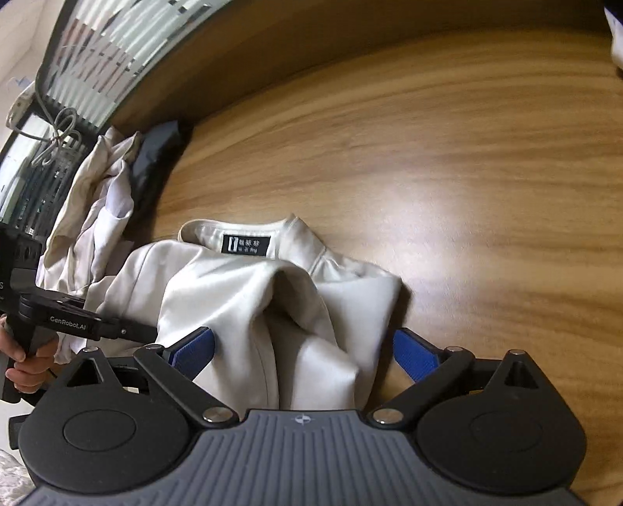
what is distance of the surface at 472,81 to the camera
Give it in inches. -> About 7.4 inches.
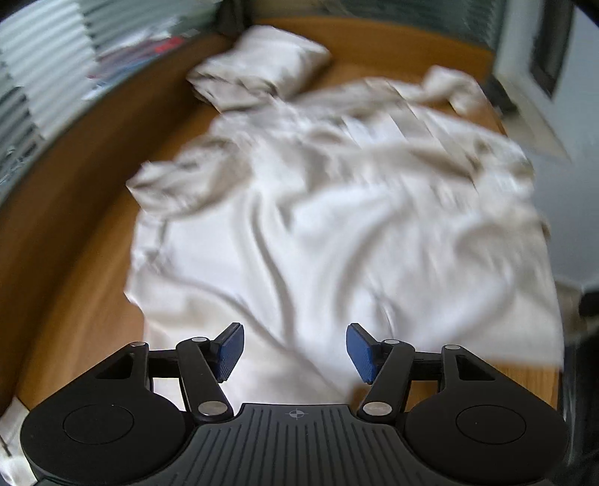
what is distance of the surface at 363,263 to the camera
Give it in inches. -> About 9.6 inches.
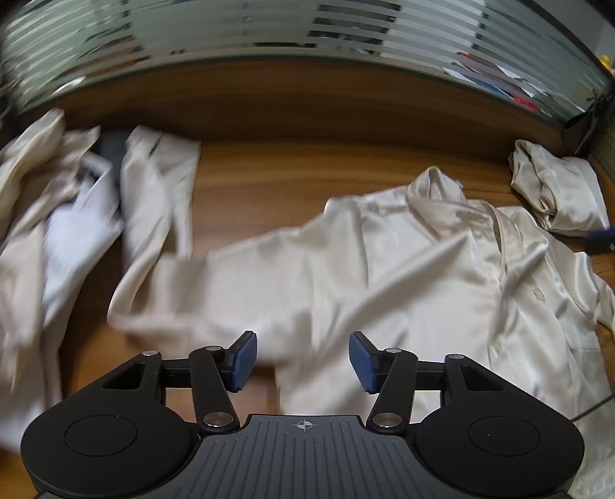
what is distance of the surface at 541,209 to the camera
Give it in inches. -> About 13.5 inches.
